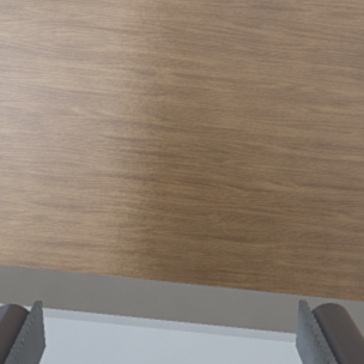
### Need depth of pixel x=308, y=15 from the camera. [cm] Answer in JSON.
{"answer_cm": 84.6}

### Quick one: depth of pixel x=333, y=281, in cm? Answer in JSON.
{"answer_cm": 99.6}

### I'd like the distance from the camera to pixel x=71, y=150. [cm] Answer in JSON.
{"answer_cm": 92.2}

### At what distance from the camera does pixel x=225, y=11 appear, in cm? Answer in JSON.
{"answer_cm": 84.6}

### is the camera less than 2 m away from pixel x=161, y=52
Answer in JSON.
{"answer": true}

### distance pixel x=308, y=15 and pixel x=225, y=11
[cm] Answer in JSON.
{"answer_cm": 14.6}

